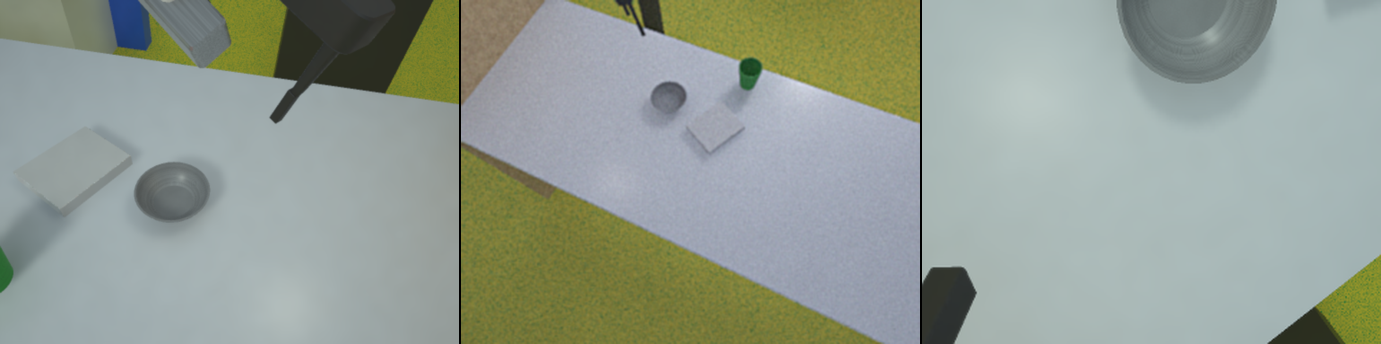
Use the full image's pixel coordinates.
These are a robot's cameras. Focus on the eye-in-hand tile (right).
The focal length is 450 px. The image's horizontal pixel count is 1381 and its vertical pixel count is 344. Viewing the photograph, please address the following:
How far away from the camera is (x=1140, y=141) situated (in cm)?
38.3

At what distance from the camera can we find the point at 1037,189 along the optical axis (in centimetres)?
38.2

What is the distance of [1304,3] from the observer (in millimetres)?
359

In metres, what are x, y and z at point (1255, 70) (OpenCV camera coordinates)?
(0.087, -0.084, 0.376)

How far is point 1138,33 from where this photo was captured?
32.4cm

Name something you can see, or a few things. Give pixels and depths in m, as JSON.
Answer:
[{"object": "bowl", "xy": [1196, 7], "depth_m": 0.338}]

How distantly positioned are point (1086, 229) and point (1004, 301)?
0.344 feet

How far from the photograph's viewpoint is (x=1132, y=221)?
418 millimetres

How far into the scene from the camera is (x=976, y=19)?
31.5 centimetres

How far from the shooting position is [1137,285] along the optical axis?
0.457 meters

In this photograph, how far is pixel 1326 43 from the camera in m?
0.379

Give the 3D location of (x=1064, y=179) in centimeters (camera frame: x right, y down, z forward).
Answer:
(-7.1, 0.6, 38.3)
